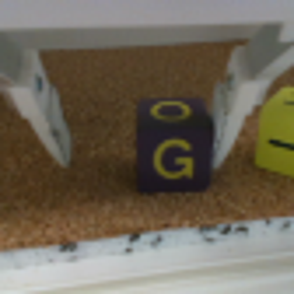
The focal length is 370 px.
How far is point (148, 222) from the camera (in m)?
0.168
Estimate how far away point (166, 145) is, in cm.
17.2
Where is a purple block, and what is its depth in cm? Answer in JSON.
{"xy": [176, 138], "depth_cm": 17.0}
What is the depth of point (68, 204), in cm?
17.9
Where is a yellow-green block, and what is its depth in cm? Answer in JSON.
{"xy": [274, 152], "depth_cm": 19.3}
